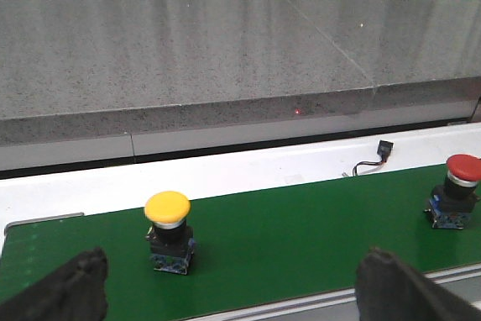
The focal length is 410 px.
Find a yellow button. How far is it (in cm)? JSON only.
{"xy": [168, 207], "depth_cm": 34.0}
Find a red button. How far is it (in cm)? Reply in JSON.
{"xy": [466, 167], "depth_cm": 39.7}
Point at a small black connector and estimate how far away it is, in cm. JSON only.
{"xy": [386, 146], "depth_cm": 65.2}
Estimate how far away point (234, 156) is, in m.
0.644
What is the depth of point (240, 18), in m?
0.864
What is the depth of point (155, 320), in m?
0.346
